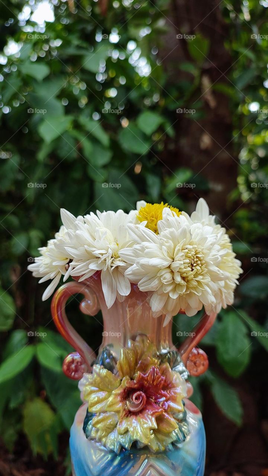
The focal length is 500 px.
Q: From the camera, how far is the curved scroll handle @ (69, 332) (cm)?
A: 36.3cm
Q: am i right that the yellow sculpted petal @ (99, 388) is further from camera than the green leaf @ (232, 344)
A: no
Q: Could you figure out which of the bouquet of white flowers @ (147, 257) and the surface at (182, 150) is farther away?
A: the surface at (182, 150)
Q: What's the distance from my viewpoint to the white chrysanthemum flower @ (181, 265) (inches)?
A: 12.1in
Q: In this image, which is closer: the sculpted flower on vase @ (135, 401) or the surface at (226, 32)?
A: the sculpted flower on vase @ (135, 401)
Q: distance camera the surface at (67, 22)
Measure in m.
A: 0.632m
